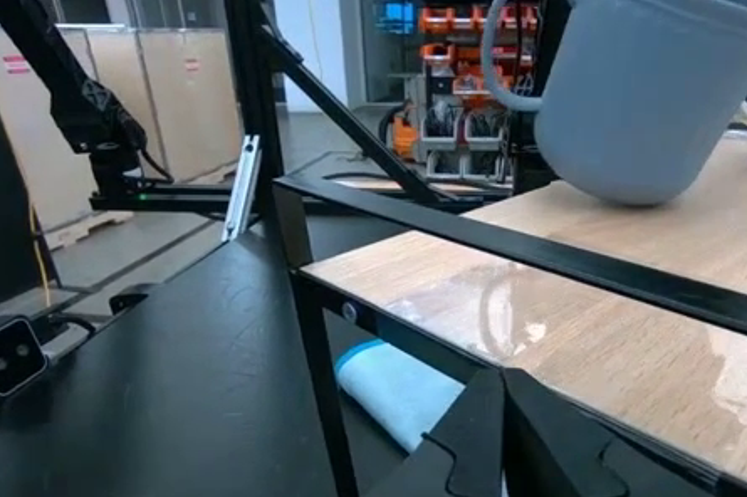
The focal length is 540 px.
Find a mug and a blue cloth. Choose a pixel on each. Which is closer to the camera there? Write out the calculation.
Mug: at (662, 54), depth ≈ 21.3 cm
Blue cloth: at (397, 387), depth ≈ 35.0 cm
Depths: 21.3 < 35.0
Closer: mug
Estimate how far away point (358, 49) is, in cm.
472.6
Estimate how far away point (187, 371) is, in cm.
39.9
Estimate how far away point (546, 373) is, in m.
0.138
